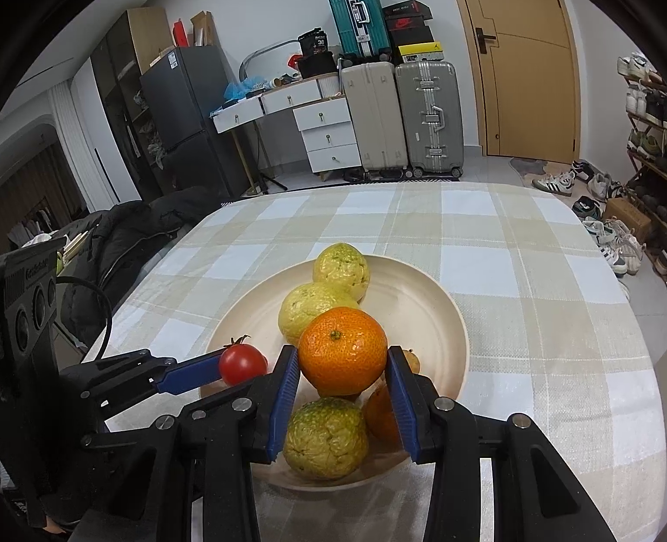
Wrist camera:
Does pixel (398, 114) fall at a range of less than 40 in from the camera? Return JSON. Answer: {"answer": false}
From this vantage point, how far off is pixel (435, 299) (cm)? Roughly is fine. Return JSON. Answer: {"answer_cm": 19}
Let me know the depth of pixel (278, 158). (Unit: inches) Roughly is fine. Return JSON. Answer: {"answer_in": 87}
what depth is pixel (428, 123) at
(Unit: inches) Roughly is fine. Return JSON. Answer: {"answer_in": 51}
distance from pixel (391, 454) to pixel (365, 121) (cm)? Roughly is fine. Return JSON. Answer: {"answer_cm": 165}
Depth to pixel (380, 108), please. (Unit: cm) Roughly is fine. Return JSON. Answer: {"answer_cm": 134}
